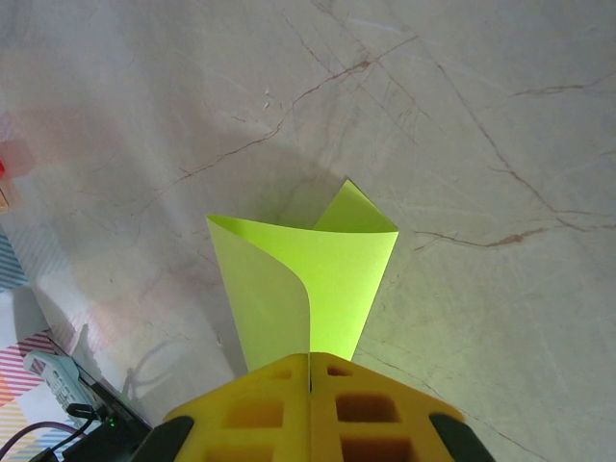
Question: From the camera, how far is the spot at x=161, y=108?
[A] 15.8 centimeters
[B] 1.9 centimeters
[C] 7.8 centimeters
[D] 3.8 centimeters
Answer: [A] 15.8 centimeters

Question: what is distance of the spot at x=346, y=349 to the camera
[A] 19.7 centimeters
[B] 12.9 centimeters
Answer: [B] 12.9 centimeters

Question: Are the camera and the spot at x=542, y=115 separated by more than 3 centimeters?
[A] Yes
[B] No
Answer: [A] Yes

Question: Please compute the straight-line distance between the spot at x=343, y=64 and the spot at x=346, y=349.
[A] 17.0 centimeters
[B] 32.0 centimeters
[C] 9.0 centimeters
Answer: [C] 9.0 centimeters

